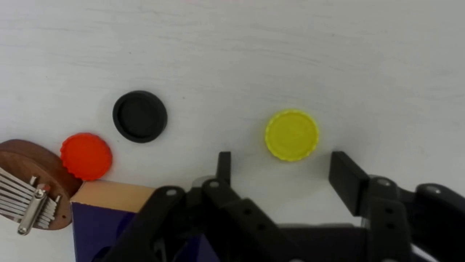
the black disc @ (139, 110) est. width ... 3.2 cm.
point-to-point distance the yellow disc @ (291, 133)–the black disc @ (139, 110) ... 9.3 cm.
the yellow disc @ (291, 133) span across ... 3.2 cm.
